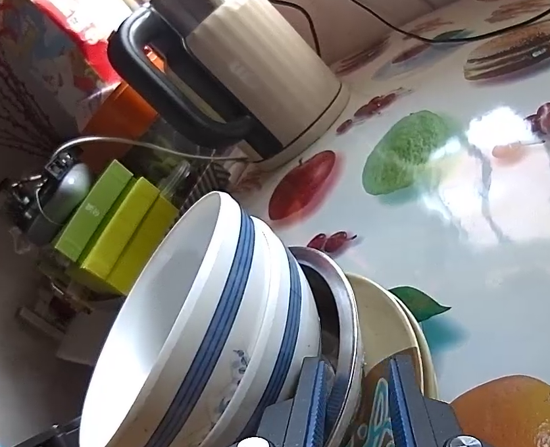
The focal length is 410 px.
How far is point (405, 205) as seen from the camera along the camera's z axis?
25.1cm

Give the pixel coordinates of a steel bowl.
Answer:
(346, 337)

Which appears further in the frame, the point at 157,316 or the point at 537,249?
the point at 157,316

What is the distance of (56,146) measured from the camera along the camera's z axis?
2.723ft

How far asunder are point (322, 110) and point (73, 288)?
0.626 m

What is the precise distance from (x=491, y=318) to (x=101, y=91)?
619 mm

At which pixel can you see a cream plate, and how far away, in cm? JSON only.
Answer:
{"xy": [405, 337], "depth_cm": 14.7}

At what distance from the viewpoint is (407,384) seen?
9.6 centimetres

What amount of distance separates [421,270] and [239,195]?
1.036 ft

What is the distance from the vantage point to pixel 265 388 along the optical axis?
10.9cm

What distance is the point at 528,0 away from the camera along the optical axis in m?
0.313

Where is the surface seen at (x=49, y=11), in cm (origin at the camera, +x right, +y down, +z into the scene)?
(-37.7, -34.0, 51.1)

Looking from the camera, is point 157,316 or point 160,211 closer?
point 157,316

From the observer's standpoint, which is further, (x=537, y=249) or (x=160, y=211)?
(x=160, y=211)

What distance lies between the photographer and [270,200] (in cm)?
41.1

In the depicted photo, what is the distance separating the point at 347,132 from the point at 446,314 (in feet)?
0.815

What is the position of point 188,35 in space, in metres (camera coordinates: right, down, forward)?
(-0.094, -0.190, 0.374)

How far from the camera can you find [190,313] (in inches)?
3.98

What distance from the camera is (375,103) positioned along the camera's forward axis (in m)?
0.388
